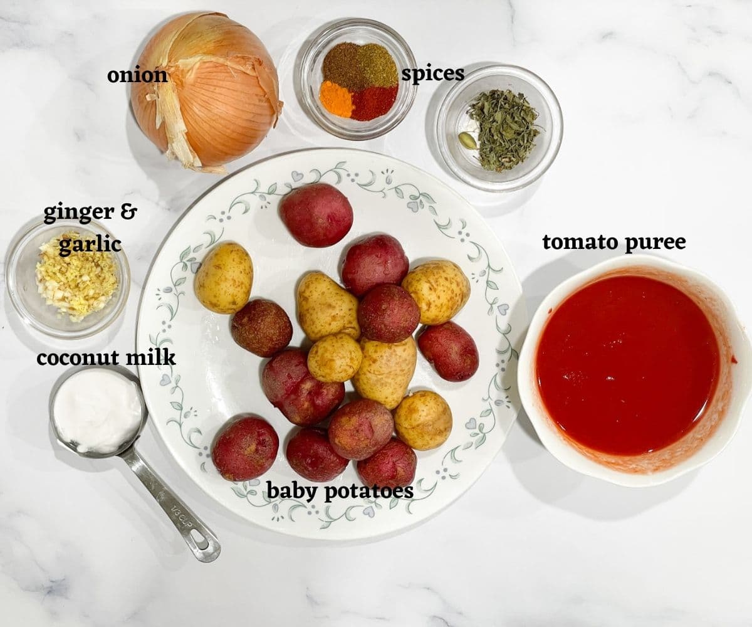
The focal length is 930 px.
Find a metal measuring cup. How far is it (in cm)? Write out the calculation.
Pixel: (146, 473)
Endpoints: (64, 372), (215, 558)
Size in the image = √((215 - 64)² + (558 - 372)²) = 240 px
True size ≈ 16.4 cm
Depth = focal length · true size / size in the image = 930 · 16.4 / 240 = 63.5 cm
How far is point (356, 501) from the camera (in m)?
0.631
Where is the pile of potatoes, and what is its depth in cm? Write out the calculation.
Pixel: (341, 351)
Endpoints: (323, 184), (368, 486)
Size in the image = √((368 - 323)² + (486 - 184)²) = 305 px
True size ≈ 19.7 cm
Depth = focal length · true size / size in the image = 930 · 19.7 / 305 = 60.1 cm
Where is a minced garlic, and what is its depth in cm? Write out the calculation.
Pixel: (75, 278)
Endpoints: (39, 252), (108, 301)
Size in the image = √((108 - 39)² + (301 - 252)²) = 85 px
True size ≈ 5.6 cm
Depth = focal length · true size / size in the image = 930 · 5.6 / 85 = 61.3 cm
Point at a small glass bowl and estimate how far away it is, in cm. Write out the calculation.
Pixel: (462, 123)
Endpoints: (439, 149), (558, 105)
Size in the image = √((558 - 439)² + (149 - 105)²) = 127 px
True size ≈ 8.5 cm
Depth = focal length · true size / size in the image = 930 · 8.5 / 127 = 62.2 cm
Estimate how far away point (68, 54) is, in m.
0.632
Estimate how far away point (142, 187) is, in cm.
63.4
